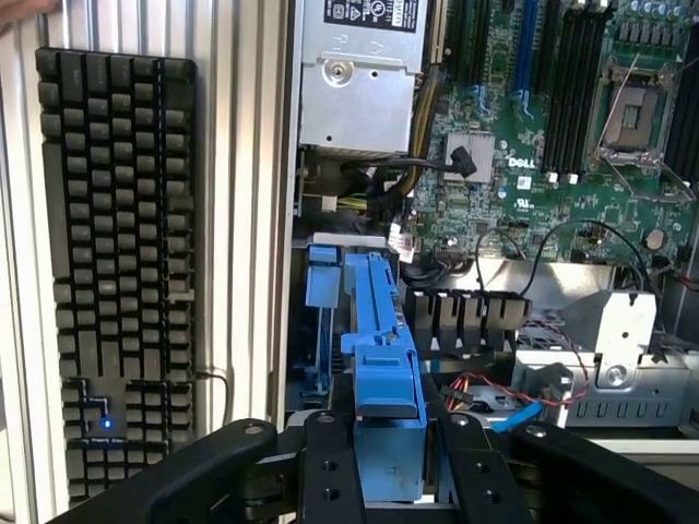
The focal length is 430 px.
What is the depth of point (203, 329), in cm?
42.9
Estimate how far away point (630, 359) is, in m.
0.369
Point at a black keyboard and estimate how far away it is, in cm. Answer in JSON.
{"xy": [117, 111], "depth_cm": 35.4}
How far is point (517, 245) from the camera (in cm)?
42.2
